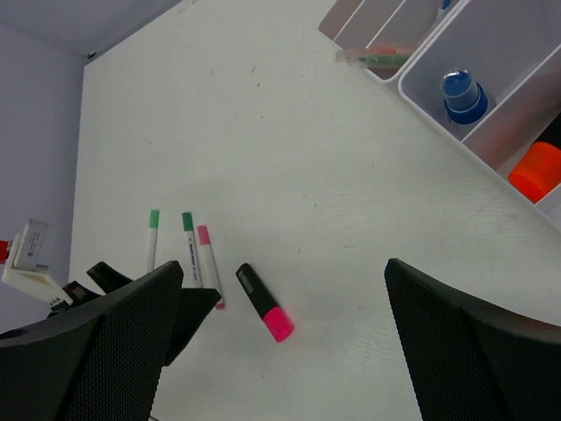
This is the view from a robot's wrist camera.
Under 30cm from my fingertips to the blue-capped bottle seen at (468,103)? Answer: yes
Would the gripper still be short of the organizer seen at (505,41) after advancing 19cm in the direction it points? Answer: no
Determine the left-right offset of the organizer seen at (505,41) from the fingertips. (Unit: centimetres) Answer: 13.4cm to the right
